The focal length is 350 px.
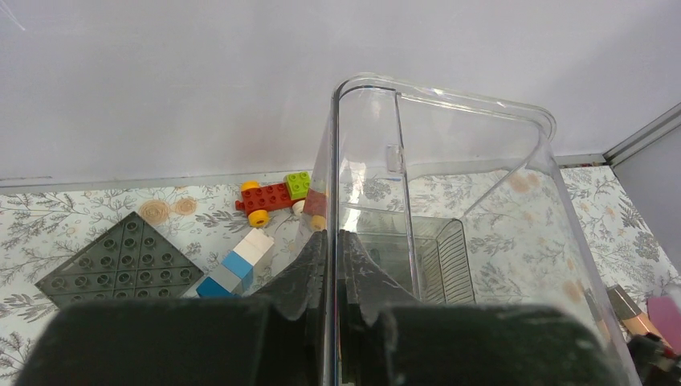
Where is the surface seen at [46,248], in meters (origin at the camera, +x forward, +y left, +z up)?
(0.416, 0.360, -0.063)

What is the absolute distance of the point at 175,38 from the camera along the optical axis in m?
0.315

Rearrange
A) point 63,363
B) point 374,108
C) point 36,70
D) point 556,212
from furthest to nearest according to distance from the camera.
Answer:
1. point 36,70
2. point 556,212
3. point 374,108
4. point 63,363

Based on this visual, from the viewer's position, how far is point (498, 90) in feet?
1.572

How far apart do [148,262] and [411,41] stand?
1.326 ft

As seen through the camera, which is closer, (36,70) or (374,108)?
(374,108)

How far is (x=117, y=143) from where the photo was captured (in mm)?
418

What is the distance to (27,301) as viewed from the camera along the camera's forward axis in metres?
0.386

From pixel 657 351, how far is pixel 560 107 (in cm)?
40.6

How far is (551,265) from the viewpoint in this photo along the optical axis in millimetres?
249

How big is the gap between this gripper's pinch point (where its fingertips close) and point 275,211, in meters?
0.363

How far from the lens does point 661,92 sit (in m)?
0.582

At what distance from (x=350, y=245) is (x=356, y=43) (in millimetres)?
299

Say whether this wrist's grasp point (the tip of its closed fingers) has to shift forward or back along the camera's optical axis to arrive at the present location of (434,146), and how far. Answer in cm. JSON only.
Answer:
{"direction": "forward", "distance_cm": 9.9}

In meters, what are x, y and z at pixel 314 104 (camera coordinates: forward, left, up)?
(0.427, 0.034, 0.113)

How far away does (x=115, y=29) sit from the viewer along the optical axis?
0.297m

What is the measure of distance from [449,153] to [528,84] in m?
0.316

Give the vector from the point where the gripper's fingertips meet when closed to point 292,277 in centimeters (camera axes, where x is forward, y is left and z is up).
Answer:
(-5.8, 1.1, -0.3)

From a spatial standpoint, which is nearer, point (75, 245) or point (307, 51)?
point (307, 51)

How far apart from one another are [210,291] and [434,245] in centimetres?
24.3

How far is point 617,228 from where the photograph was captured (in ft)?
2.088

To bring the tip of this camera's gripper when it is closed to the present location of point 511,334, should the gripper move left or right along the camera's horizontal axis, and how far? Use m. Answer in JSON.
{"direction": "right", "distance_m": 0.018}

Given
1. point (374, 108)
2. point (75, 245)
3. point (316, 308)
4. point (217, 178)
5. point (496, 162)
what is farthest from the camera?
point (217, 178)

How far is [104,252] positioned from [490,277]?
436 mm

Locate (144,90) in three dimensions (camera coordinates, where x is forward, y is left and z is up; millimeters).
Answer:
(358, 206, 111)

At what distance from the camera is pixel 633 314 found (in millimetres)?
518

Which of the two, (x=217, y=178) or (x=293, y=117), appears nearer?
(x=293, y=117)
